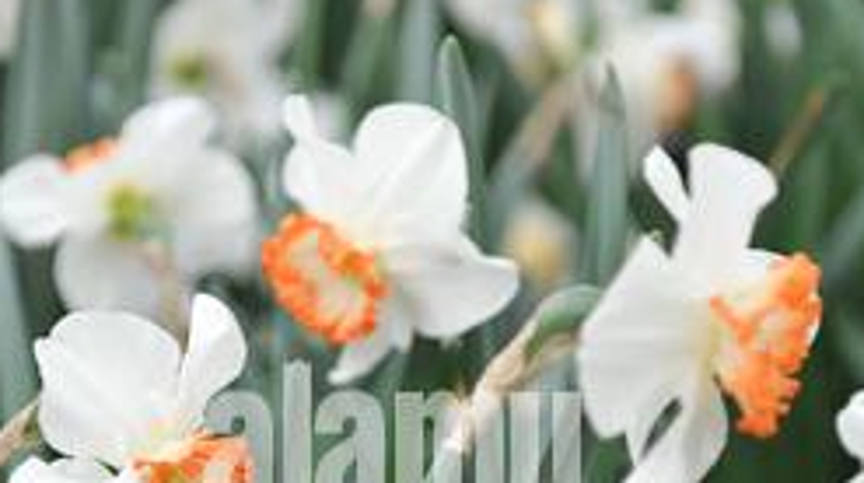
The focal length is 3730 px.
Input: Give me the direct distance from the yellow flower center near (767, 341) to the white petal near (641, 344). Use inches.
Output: about 1.2 in
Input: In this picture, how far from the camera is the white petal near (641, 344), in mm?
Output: about 888 mm
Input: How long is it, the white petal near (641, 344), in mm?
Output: about 45 mm
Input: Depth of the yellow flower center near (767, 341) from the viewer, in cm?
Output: about 88.0 cm
